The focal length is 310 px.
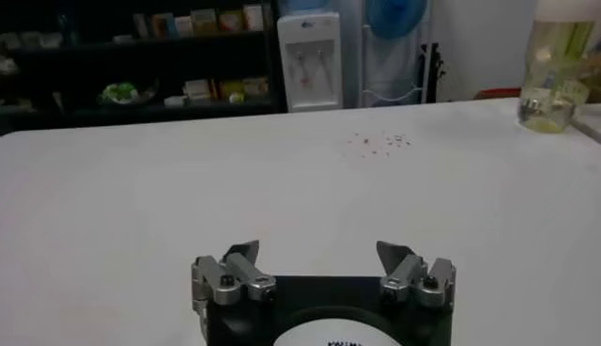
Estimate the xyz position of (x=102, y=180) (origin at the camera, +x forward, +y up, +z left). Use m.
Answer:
(0.516, -0.010, 0.340)

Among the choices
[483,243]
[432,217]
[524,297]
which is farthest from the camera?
[432,217]

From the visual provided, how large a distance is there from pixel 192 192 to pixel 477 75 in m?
1.96

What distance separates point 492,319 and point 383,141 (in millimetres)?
331

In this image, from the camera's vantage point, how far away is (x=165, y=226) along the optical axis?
398 mm

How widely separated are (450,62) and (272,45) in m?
1.07

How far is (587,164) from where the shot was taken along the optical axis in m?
0.41

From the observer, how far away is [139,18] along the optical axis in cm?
181.4

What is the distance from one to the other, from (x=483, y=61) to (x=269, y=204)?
192.2cm

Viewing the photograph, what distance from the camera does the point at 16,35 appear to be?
193.2 centimetres

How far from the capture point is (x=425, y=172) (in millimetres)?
438

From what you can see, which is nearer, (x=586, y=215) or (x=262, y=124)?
(x=586, y=215)

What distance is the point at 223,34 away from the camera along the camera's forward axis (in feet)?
5.37

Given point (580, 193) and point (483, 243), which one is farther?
point (580, 193)

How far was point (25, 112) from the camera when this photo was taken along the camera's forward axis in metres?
2.06

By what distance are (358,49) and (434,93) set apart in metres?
0.52

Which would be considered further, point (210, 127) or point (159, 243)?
point (210, 127)

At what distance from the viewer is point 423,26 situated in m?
1.73

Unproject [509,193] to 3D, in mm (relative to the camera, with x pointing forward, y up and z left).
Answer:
(382, -24, -257)

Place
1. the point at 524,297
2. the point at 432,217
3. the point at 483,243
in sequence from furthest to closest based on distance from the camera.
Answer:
the point at 432,217 → the point at 483,243 → the point at 524,297

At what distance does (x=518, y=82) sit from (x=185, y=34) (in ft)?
6.58

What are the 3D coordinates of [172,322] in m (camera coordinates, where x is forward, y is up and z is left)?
(0.280, -0.135, 0.121)

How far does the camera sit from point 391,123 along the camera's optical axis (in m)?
0.59
